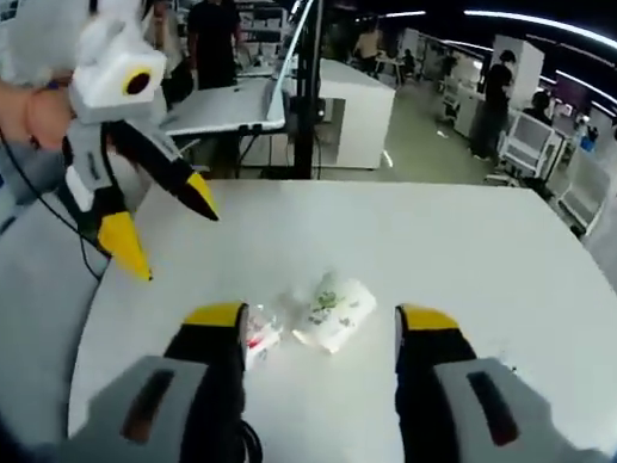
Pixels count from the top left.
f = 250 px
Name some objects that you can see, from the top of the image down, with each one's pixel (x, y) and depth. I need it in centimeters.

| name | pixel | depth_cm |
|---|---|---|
| white office chair | [449, 105] | 374.8 |
| white office chair | [524, 149] | 179.7 |

